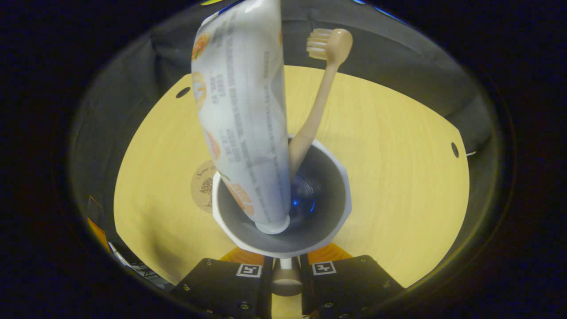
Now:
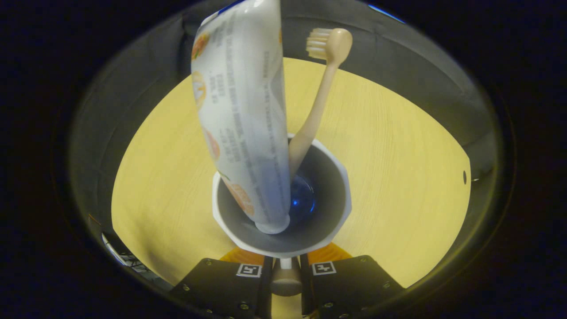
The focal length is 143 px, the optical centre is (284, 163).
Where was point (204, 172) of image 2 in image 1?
[172, 172]
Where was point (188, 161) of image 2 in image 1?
[162, 165]
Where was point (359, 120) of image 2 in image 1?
[303, 106]
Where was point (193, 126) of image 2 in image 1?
[166, 137]
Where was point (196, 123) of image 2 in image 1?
[167, 135]
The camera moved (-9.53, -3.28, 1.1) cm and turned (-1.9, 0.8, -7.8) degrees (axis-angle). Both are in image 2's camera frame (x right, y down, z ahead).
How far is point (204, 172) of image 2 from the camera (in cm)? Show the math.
Same point in image 1: (172, 172)
Lens distortion: too large to triangulate
Depth by eye ≈ 20.2 cm
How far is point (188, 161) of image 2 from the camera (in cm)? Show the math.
Same point in image 1: (162, 165)
Lens distortion: too large to triangulate
Depth by eye ≈ 20.7 cm
